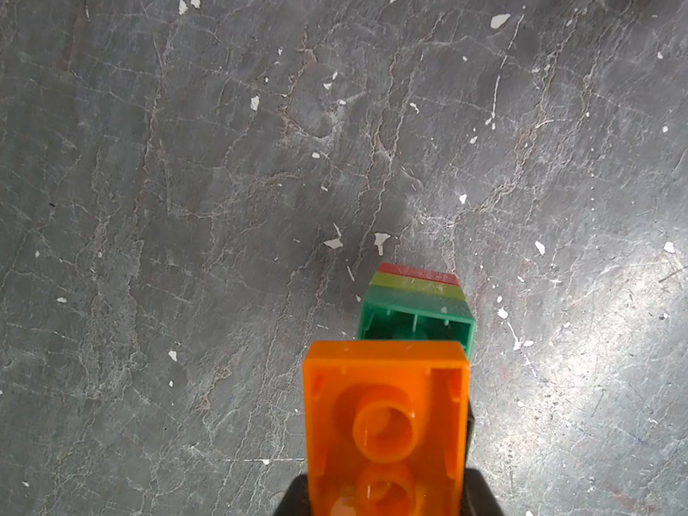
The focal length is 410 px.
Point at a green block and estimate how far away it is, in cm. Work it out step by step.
Pixel: (401, 315)
Endpoints: (361, 310), (475, 328)
Size in pixels = √((475 − 361)² + (328 − 310)²) = 115 px
Physical size ≈ 3.2 cm
Distance from the camera = focal length × physical size ÷ size in pixels = 410 × 3.2 ÷ 115 = 11.4 cm
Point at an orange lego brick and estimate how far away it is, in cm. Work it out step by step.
Pixel: (385, 391)
Endpoints: (309, 490), (461, 490)
Size in pixels = 461 − 309 = 152 px
Physical size ≈ 3.1 cm
Distance from the camera = focal length × physical size ÷ size in pixels = 410 × 3.1 ÷ 152 = 8.4 cm
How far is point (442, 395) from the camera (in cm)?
8.0
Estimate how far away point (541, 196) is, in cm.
20.0
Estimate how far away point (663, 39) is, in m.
0.185
